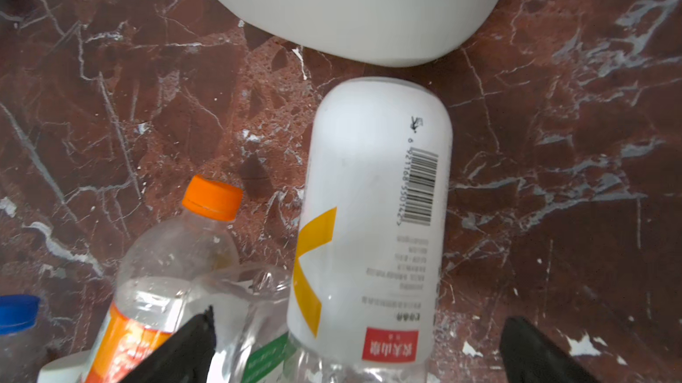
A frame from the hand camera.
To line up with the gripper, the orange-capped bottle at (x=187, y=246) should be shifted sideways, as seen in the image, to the right.
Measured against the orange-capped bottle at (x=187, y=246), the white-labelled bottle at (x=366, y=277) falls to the right in the image.
